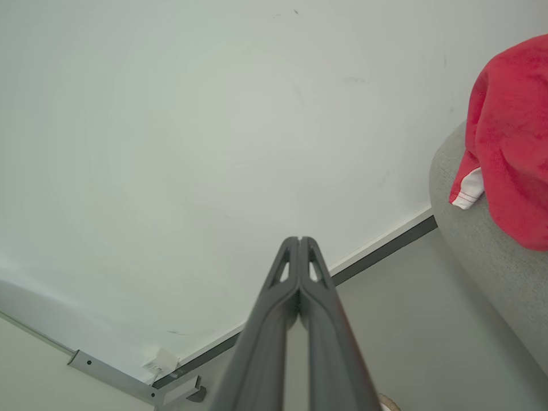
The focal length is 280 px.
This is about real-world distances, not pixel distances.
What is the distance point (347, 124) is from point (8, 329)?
39.40 inches

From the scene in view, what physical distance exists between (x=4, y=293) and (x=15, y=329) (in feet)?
0.785

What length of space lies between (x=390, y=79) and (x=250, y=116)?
29.4 centimetres

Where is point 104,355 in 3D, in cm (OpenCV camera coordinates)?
(-63.4, 56.0, 103.6)

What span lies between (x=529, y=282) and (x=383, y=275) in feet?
1.770

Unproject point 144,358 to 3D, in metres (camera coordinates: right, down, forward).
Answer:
(-0.486, 0.574, 1.035)

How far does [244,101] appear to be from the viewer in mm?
599

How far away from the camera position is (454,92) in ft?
1.812

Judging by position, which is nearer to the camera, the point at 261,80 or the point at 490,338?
the point at 490,338

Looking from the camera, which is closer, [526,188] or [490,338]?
[526,188]

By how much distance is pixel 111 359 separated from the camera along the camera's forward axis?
1047 mm

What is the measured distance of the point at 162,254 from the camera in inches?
31.41

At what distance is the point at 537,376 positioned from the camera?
348 millimetres

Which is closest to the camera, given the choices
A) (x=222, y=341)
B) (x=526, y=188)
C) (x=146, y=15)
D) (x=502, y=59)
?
(x=526, y=188)

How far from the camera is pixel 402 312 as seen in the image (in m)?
0.598

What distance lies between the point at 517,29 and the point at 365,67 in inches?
11.86

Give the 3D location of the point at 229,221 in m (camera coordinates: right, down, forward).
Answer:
(-0.116, 0.043, 0.735)

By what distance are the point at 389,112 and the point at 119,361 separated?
124.1 centimetres

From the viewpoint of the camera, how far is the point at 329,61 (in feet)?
1.805

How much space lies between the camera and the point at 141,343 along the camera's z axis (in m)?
0.994

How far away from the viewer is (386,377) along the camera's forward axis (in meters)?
0.519

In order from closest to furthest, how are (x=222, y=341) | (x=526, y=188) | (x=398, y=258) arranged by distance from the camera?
(x=526, y=188) → (x=398, y=258) → (x=222, y=341)

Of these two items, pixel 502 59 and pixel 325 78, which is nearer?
pixel 502 59
